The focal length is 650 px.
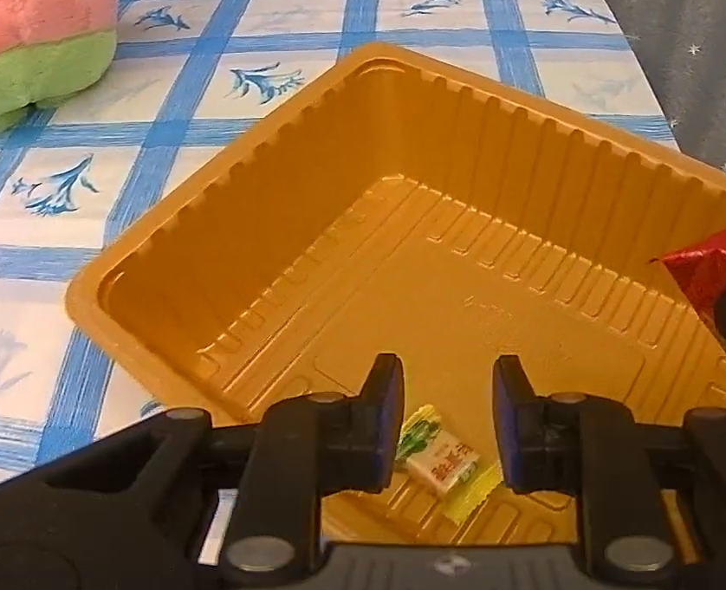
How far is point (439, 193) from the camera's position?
1.128 feet

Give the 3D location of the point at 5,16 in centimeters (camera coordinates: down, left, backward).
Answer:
(-16.2, 23.0, -33.3)

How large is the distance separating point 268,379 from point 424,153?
14.5cm

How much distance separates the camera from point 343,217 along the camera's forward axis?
339 millimetres

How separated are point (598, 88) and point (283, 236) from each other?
0.797 ft

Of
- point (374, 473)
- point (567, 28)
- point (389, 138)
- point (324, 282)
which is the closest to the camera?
point (374, 473)

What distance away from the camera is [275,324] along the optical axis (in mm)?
301

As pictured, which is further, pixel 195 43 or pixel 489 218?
pixel 195 43

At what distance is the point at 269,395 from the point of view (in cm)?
27.8

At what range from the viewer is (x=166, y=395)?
211mm

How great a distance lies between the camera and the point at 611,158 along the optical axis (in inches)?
10.72

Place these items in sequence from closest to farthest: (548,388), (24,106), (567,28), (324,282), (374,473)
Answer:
1. (374,473)
2. (548,388)
3. (324,282)
4. (24,106)
5. (567,28)

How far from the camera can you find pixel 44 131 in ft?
1.347

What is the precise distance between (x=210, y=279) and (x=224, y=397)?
0.173 feet

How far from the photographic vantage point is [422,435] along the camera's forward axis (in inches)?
9.88

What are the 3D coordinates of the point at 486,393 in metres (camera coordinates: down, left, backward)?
(0.043, -0.052, -0.271)

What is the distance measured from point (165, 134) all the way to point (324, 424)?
343 mm

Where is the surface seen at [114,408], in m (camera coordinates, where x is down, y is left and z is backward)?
(0.054, 0.115, -0.282)

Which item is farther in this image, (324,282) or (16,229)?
(16,229)

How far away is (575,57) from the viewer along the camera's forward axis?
429 mm

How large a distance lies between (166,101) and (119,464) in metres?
0.383

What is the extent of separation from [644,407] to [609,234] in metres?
0.086

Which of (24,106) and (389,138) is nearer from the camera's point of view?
(389,138)
